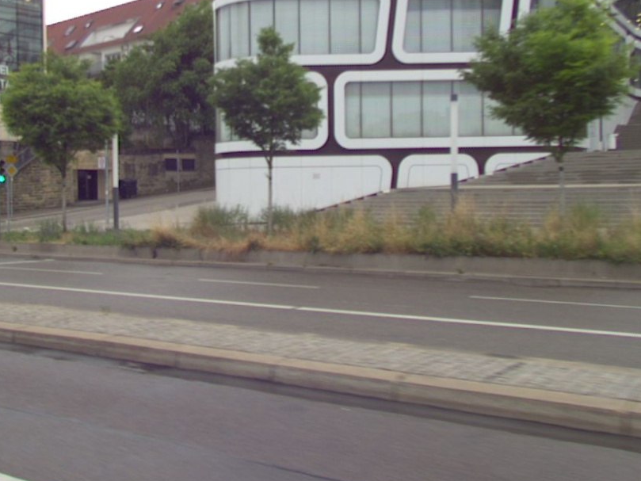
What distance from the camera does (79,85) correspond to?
2703 centimetres

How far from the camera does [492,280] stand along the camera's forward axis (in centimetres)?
1755

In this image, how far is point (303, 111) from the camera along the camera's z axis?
23358mm

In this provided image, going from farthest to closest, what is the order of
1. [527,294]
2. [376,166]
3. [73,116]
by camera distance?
[376,166] → [73,116] → [527,294]

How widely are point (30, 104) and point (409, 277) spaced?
15002 millimetres

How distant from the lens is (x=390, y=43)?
34.4m

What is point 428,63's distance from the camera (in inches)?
1360

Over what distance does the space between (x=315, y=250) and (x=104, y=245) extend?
25.8 feet

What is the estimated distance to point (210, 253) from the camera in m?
22.1

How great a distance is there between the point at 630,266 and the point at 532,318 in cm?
664

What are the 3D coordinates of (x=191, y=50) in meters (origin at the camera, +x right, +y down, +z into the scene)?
(-10.49, -15.04, 62.90)

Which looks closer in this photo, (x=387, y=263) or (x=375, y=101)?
(x=387, y=263)

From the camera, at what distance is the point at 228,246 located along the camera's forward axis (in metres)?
21.7

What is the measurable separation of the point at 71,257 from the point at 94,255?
813 mm

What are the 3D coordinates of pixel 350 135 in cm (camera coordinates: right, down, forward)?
(120, -440, 3429)

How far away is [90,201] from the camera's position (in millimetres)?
57810

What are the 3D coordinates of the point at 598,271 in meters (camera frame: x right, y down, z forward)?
(5.53, 0.58, 17.28)

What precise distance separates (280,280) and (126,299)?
4.80 meters

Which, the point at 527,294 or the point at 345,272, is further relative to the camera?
the point at 345,272

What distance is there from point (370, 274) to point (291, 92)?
19.9 feet

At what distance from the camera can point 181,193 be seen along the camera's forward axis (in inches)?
2407

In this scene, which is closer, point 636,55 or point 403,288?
point 403,288

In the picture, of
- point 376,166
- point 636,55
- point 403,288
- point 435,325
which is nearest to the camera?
point 435,325
